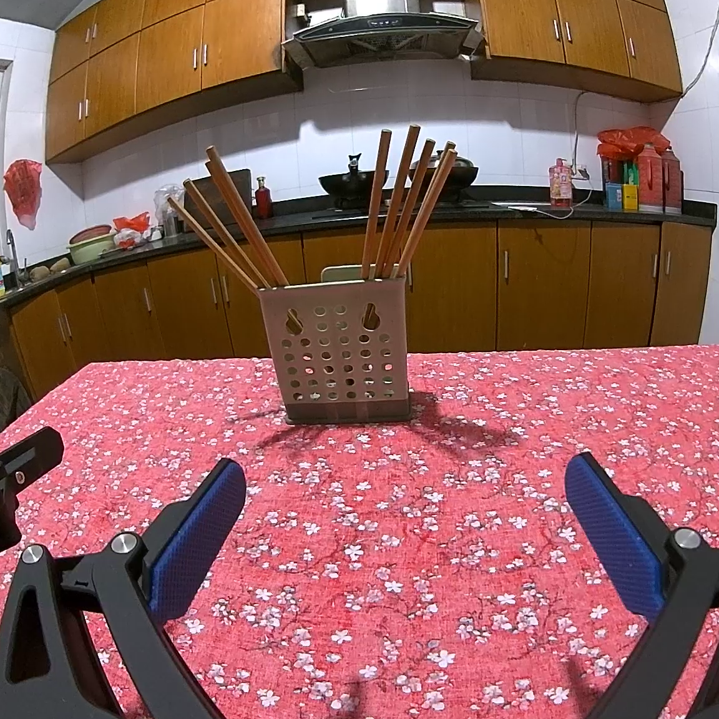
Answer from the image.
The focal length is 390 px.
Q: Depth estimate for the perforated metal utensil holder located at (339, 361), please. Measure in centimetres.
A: Approx. 35.4 cm.
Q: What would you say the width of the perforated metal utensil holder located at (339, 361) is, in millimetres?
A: Approx. 128 mm.
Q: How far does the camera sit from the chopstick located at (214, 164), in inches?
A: Approx. 9.5 in.
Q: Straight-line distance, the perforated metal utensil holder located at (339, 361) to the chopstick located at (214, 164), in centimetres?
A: Approx. 20.6 cm.
